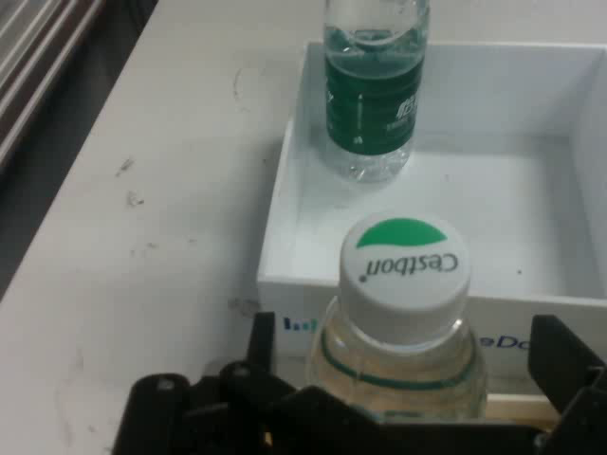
box bottle visible? yep
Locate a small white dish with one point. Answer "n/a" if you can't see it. n/a
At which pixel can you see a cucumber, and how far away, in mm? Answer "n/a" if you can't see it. n/a
